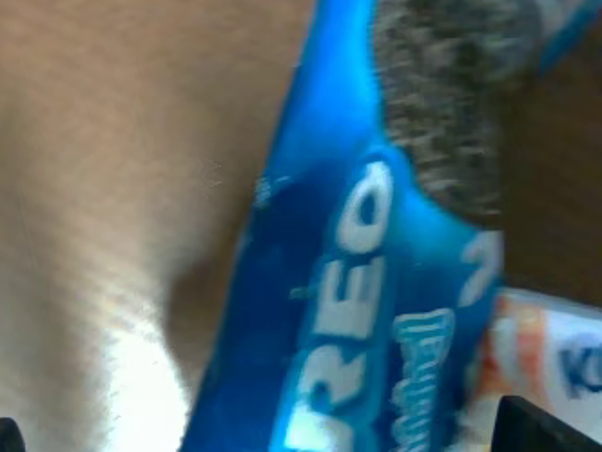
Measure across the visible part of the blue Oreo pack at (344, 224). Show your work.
Real size ~ 4.7 cm
Edges: (256, 191), (500, 283)
Apparent size = sqrt((500 - 256)**2 + (283 - 191)**2) = 261 px
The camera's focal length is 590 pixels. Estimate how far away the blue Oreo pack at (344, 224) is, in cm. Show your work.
Depth = focal length * real size / apparent size = 590 * 4.7 / 261 = 10.6 cm
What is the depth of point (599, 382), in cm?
9.9
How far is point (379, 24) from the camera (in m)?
0.10
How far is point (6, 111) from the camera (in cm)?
14.4
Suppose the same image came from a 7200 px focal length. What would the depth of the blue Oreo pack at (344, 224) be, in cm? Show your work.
Depth = focal length * real size / apparent size = 7200 * 4.7 / 261 = 129.7 cm
